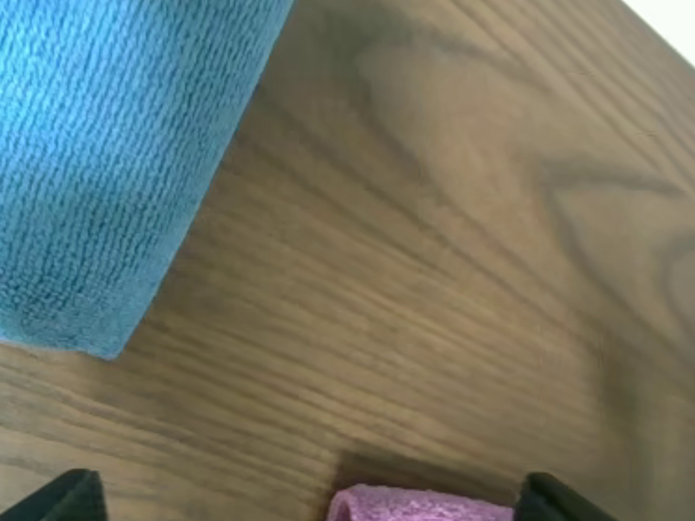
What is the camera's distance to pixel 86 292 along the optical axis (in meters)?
0.134

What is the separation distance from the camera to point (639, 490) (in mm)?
310

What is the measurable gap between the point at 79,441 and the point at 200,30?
0.121 metres

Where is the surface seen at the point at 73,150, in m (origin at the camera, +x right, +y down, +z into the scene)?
(-0.060, -0.024, 0.129)

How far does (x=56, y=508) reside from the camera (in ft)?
0.253

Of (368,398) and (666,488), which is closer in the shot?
(368,398)

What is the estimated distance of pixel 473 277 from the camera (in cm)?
25.3

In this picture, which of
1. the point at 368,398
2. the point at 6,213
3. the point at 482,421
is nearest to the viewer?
the point at 6,213

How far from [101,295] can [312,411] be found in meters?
0.100

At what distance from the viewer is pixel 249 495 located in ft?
0.661

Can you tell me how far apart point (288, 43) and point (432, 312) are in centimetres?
11.3

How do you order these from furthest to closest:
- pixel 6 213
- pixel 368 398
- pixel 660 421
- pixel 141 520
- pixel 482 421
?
1. pixel 660 421
2. pixel 482 421
3. pixel 368 398
4. pixel 141 520
5. pixel 6 213

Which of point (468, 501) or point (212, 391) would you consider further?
point (468, 501)

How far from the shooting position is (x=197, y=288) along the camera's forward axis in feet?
0.632

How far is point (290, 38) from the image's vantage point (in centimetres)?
21.1

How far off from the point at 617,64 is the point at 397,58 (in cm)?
12.8

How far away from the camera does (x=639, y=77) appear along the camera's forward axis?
308mm

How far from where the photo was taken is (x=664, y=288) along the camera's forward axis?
1.043ft

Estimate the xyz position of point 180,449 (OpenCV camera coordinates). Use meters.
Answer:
(-0.054, 0.061, 0.189)

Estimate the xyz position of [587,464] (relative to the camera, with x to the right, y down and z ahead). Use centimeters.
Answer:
(11.2, 9.6, 28.9)

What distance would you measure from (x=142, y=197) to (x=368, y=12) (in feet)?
0.424

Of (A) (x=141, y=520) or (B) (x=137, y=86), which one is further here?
(A) (x=141, y=520)

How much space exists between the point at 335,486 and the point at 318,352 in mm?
51
